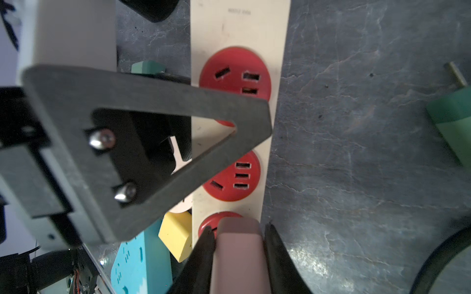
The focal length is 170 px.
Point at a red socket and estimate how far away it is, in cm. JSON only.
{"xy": [234, 71], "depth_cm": 7.5}
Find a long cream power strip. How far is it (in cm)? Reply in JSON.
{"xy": [246, 23], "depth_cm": 7.1}
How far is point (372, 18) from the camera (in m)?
0.126
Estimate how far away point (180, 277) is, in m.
0.060
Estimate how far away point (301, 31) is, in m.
0.151
